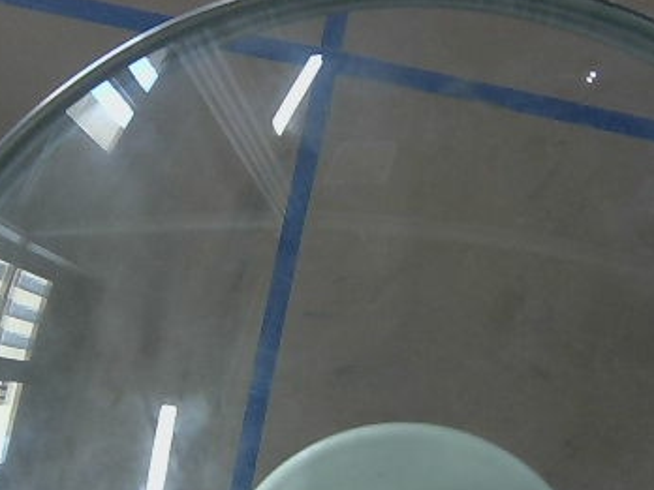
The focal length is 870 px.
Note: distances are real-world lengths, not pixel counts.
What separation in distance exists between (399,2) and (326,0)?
1.7cm

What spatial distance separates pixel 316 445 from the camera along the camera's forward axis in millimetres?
159

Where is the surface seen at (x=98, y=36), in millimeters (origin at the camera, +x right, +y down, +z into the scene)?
(-106, -97, 414)

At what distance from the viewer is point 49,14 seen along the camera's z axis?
0.414 metres

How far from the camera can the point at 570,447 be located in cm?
38.0

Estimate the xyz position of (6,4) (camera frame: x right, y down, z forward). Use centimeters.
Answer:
(-14.8, -11.1, 41.4)

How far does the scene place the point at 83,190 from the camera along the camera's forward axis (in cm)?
20.8

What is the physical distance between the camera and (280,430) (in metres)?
0.349

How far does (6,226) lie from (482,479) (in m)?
0.122

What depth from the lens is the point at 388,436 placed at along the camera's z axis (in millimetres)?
159

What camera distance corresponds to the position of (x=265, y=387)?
346 millimetres

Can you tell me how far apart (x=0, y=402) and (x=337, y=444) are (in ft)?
0.322

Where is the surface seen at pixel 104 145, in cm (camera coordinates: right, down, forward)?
(-5.2, -2.3, 20.5)

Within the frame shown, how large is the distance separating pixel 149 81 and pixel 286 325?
0.167 meters

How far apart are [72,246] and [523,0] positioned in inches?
4.74

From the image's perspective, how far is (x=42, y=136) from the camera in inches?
7.75

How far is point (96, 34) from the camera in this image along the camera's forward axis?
41.4 cm
